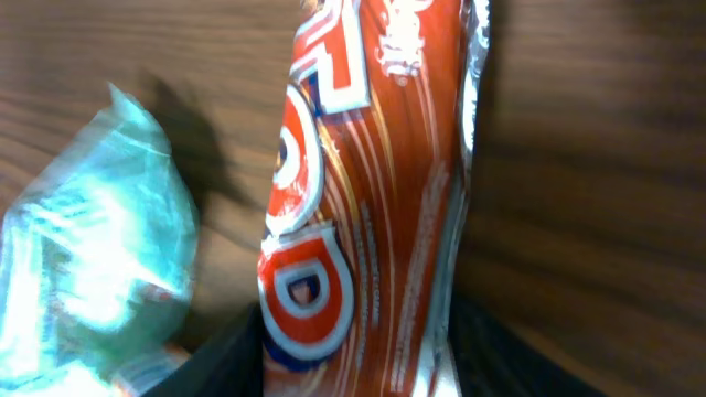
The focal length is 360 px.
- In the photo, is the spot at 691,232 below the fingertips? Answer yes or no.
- No
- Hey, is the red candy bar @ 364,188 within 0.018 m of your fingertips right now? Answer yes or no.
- No
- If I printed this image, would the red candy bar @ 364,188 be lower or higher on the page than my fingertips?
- Higher
